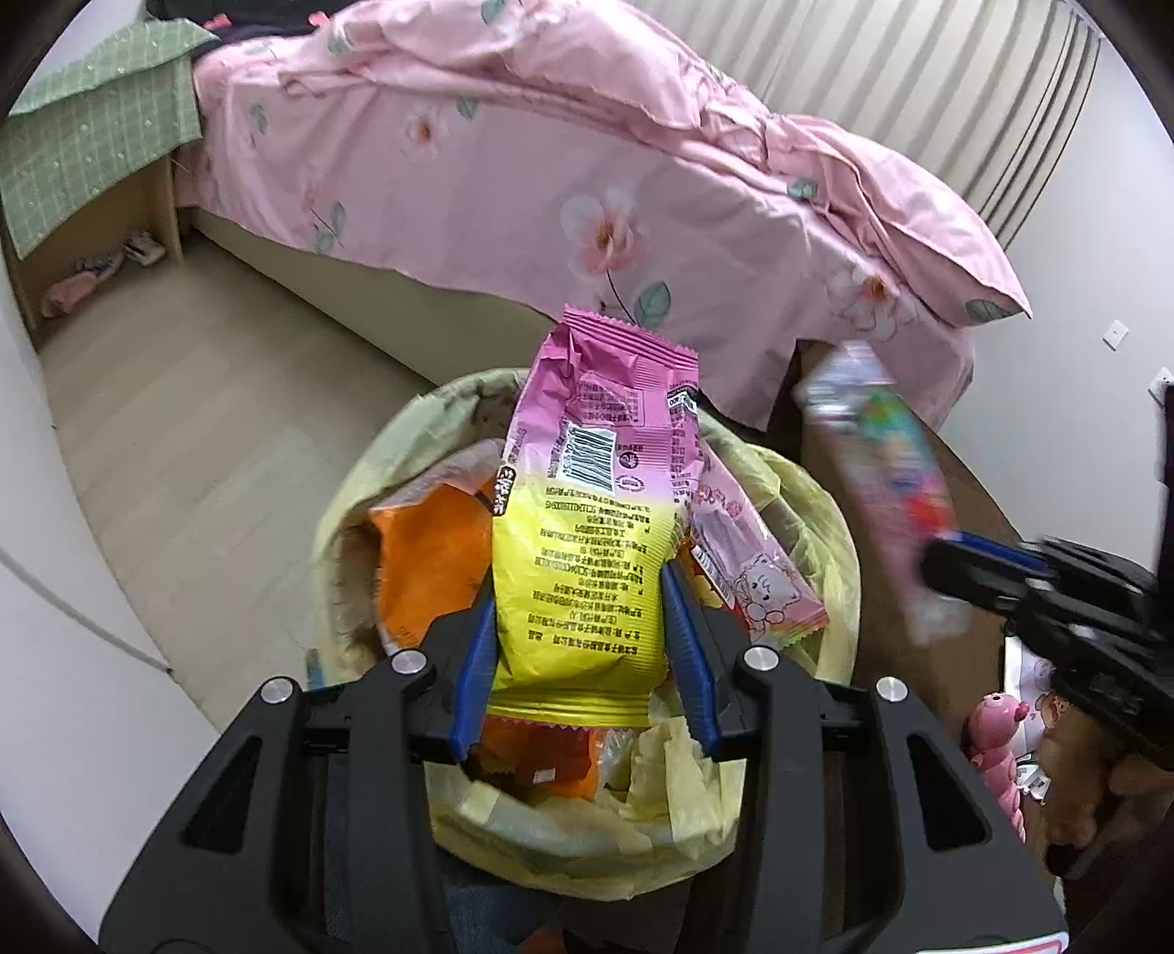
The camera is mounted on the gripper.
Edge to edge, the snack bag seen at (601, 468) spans 0.051 meters.
